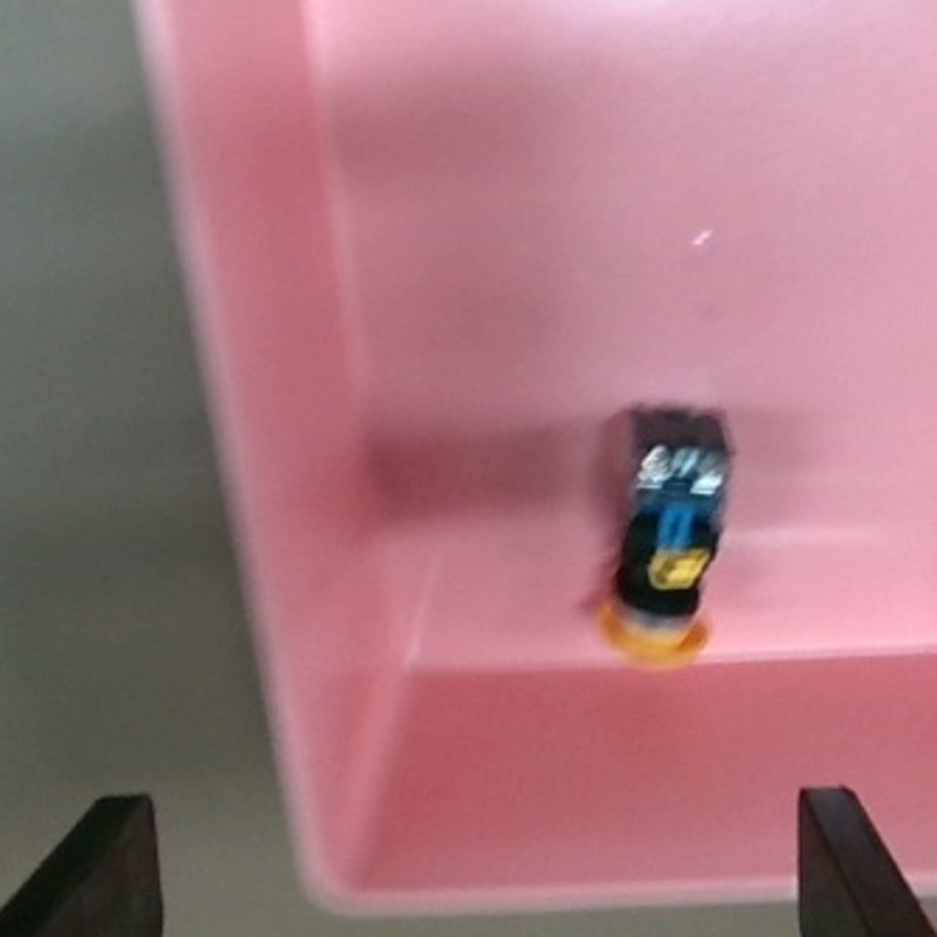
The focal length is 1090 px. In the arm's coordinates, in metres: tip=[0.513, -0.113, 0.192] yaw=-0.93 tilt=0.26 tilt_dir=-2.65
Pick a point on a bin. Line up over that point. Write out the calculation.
Bin: at (211, 298)
Going straight down, the gripper lands at: (534, 374)
Error right in the image ~ -0.068 m
Error up in the image ~ 0.051 m
Image right, in the arm's axes = (cos(yaw), sin(yaw)) = (cos(-0.93), sin(-0.93)) = (0.598, -0.802)
Image up, in the arm's axes = (-sin(yaw), cos(yaw)) = (0.802, 0.598)
Move = error right * image right + error up * image up = -0.068 * (0.598, -0.802) + 0.051 * (0.802, 0.598) = (0.000, 0.085) m
Goal = tip + move = (0.513, -0.113) + (0.000, 0.085) = (0.513, -0.028) m
Length of the move = sqrt(0.000**2 + 0.085**2) = 0.085 m
Lined up to begin with (within 0.02 m)? 0.085 >= 0.02, so no
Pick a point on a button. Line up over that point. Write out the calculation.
Button: at (671, 537)
Going straight down, the gripper lands at: (534, 374)
Error right in the image ~ 0.044 m
Error up in the image ~ -0.043 m
Image right, in the arm's axes = (cos(yaw), sin(yaw)) = (cos(-0.93), sin(-0.93)) = (0.598, -0.802)
Image up, in the arm's axes = (-sin(yaw), cos(yaw)) = (0.802, 0.598)
Move = error right * image right + error up * image up = 0.044 * (0.598, -0.802) + (-0.043) * (0.802, 0.598) = (-0.008, -0.061) m
Goal = tip + move = (0.513, -0.113) + (-0.008, -0.061) = (0.505, -0.174) m
Length of the move = sqrt((-0.008)**2 + (-0.061)**2) = 0.062 m
Lined up to begin with (within 0.02 m)? 0.062 >= 0.02, so no
